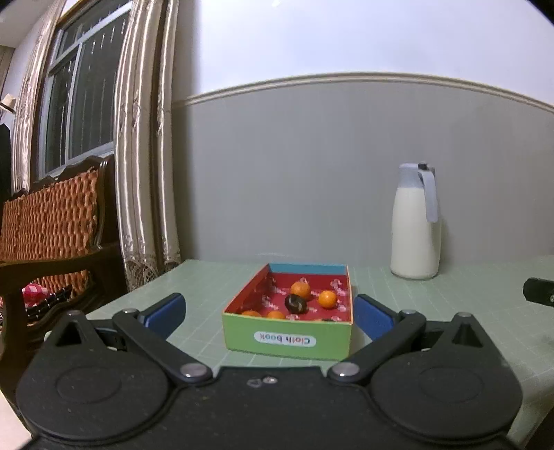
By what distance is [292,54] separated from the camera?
0.675 metres

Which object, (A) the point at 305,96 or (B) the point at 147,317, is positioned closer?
(B) the point at 147,317

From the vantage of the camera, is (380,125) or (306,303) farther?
(380,125)

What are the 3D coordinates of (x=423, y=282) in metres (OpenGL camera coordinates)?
(0.347, -0.110, -0.511)

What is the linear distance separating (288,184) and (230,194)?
184mm

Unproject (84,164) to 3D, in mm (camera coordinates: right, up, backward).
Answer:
(-794, 293, -850)

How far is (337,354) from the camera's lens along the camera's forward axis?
0.289 m

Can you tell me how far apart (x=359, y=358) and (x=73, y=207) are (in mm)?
1095

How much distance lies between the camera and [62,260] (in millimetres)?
544

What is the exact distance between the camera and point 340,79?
638 mm

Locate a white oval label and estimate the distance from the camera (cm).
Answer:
(285, 339), 30.0 cm

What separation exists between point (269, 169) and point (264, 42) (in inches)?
17.94

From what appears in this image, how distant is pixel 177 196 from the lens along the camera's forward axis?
84.0 centimetres

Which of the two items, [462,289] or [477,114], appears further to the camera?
[477,114]

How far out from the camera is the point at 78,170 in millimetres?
857

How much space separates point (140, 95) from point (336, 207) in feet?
2.299

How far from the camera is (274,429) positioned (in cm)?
4.1

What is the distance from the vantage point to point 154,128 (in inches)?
28.30
